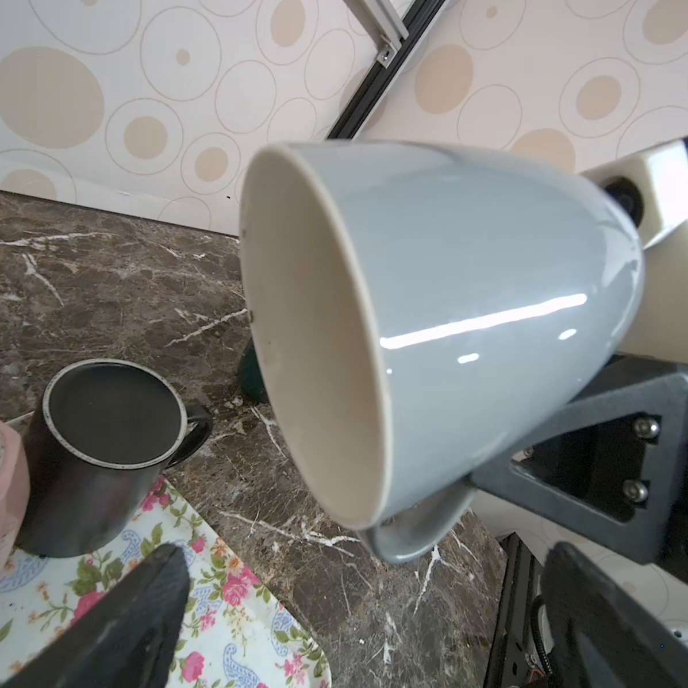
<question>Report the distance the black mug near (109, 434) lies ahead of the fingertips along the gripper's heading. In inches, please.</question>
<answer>4.7 inches</answer>
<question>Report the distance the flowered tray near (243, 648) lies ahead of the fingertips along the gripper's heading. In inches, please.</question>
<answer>4.0 inches</answer>
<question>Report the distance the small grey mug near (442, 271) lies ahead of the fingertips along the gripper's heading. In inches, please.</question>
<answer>0.2 inches</answer>
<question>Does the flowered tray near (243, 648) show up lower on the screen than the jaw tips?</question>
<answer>yes</answer>
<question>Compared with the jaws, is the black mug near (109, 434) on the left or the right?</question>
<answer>left</answer>
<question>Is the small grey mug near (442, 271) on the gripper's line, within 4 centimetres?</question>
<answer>no</answer>
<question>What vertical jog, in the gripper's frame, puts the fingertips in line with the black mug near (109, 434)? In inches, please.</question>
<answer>2.2 inches down</answer>
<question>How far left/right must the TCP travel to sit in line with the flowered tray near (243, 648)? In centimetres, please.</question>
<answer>8.6 centimetres left</answer>
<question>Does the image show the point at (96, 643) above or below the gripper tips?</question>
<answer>below</answer>
